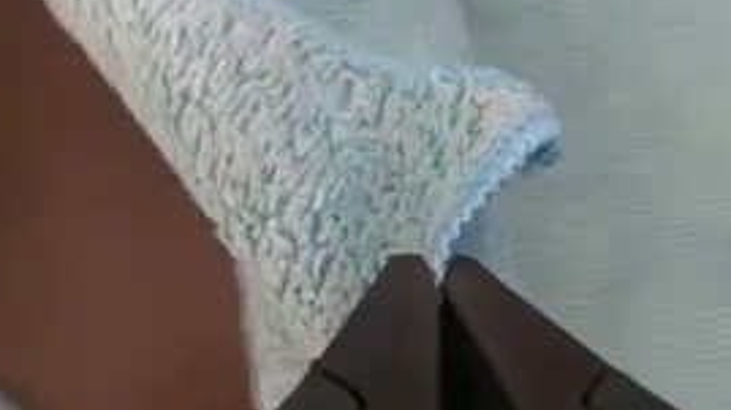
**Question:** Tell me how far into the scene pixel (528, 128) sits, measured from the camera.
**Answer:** 11.8 centimetres

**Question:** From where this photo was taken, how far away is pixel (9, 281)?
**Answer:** 18.9 centimetres

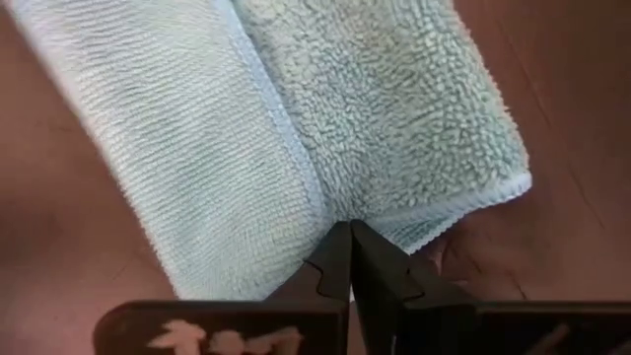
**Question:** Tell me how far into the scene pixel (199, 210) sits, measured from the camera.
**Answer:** 10.8 centimetres

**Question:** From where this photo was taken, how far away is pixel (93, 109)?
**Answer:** 9.8 centimetres

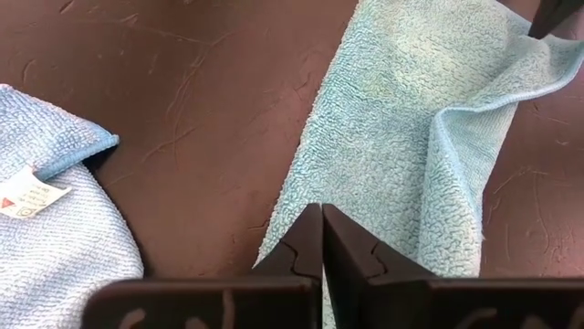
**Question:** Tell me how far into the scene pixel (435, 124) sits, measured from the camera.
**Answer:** 18.4 centimetres

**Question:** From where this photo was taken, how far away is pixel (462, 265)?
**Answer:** 14.4 centimetres

